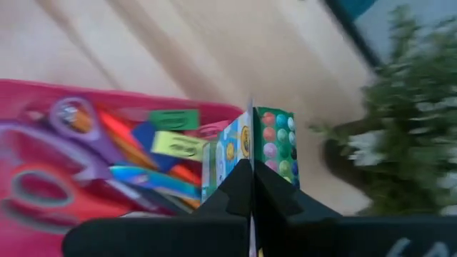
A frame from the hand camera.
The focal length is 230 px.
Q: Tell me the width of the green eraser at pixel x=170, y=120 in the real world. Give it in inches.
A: Probably around 0.7 in.
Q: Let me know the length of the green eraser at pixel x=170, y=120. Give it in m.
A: 0.045 m.
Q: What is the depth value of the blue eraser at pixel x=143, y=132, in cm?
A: I'd say 20.8 cm.
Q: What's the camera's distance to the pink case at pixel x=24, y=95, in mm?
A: It's 184 mm away.
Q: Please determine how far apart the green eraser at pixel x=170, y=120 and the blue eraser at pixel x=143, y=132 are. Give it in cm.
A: I get 2.6 cm.
